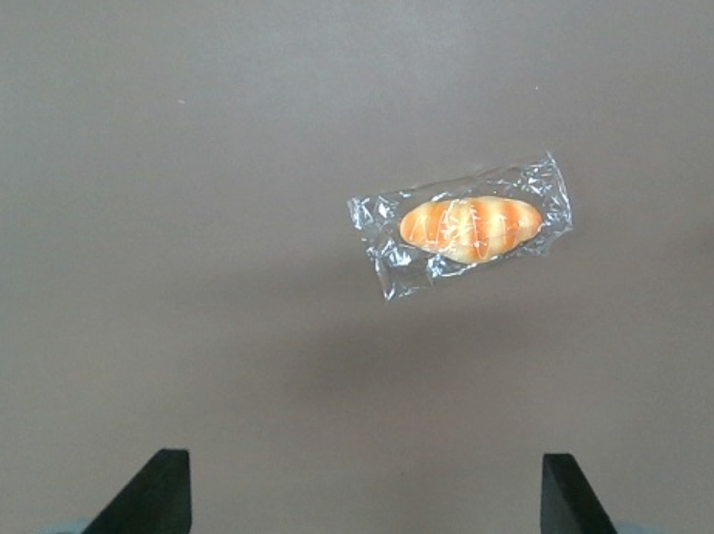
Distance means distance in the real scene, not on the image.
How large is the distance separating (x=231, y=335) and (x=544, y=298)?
32.1cm

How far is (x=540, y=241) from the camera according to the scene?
576 millimetres

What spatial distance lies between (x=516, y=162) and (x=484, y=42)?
0.117 meters

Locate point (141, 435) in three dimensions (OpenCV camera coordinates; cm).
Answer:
(-22.6, 17.8, 66.1)

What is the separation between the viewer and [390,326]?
0.613 metres

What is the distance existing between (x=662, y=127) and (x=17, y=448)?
0.738m

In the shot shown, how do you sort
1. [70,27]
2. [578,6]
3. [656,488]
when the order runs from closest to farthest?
1. [578,6]
2. [70,27]
3. [656,488]

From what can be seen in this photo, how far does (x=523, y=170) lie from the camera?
0.563 m

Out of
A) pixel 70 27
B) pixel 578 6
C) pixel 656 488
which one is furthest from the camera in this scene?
pixel 656 488

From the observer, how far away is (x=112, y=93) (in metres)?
0.573

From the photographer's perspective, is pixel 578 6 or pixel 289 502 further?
pixel 289 502

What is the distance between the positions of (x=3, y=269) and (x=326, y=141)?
1.140 feet

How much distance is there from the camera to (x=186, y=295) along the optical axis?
2.030ft

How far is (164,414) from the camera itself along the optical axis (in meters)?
0.653

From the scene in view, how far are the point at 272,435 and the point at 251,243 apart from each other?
20.9 cm

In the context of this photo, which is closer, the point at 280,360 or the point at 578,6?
the point at 578,6

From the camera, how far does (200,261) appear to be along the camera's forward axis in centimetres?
60.9

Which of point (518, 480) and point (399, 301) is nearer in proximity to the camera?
point (399, 301)

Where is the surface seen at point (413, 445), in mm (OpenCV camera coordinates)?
(61, 190, 644)

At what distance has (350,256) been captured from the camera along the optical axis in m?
0.598

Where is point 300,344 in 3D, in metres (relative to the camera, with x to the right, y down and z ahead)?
(-0.056, 0.079, 0.624)

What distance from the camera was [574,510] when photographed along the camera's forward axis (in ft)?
0.384

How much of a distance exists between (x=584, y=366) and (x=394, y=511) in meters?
0.260
